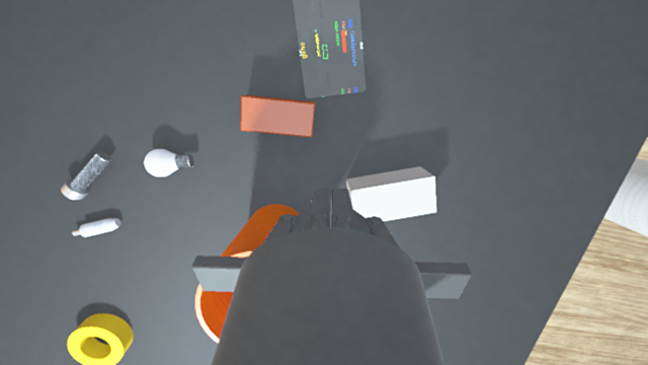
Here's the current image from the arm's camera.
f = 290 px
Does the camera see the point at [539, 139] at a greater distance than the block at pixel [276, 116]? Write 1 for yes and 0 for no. 1
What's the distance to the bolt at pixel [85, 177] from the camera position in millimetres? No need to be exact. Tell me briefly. 254 millimeters from the camera.
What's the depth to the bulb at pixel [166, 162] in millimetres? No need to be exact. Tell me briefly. Roughly 248 millimeters.
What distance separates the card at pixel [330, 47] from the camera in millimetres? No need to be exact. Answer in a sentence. That's 245 millimeters.
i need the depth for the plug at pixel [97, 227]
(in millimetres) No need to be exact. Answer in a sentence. The plug at pixel [97, 227] sits about 272 millimeters away.
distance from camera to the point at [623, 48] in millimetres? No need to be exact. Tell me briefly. Looks like 260 millimeters.
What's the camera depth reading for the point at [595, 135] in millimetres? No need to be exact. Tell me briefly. 283 millimeters, roughly.
